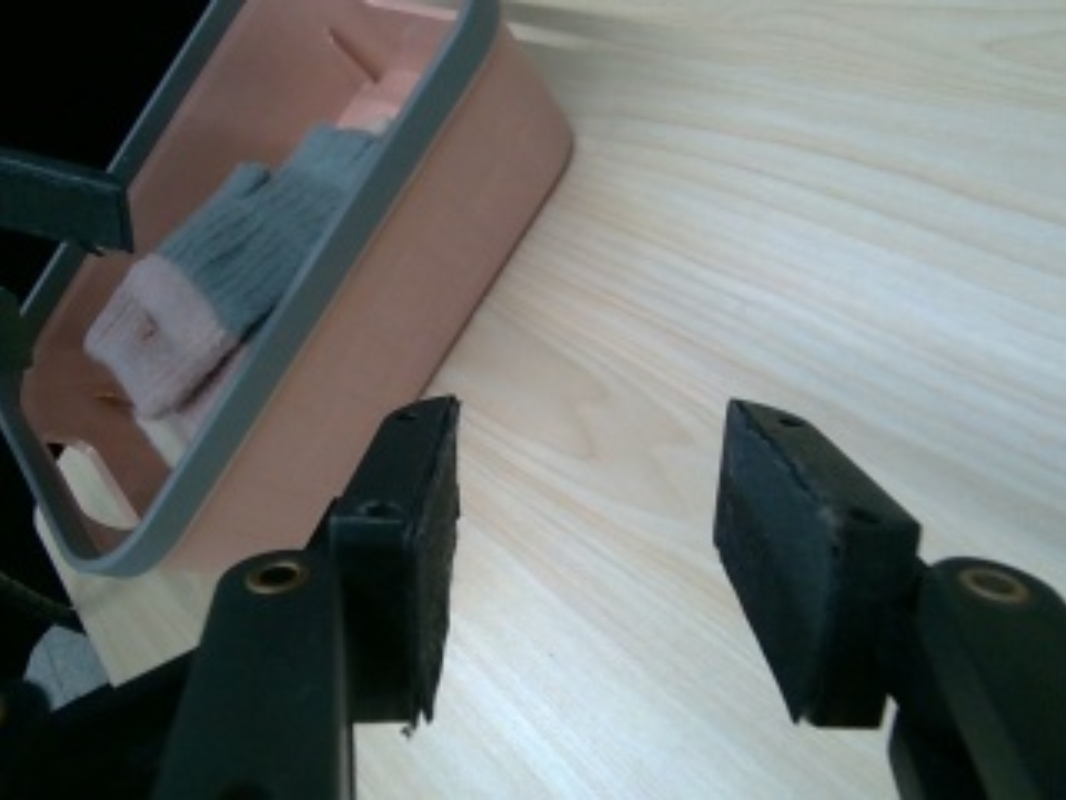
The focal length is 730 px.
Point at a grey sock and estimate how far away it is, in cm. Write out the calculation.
Position in the image: (234, 245)
Opposite edges: (120, 378), (344, 130)
Size in the image = √((344 − 120)² + (378 − 130)²) = 334 px
Actual size ≈ 14.7 cm
Distance from the camera = focal length × actual size / size in the image = 730 × 14.7 / 334 = 32.1 cm
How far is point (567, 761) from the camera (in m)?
0.235
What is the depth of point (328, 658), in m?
0.058
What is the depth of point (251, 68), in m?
0.377
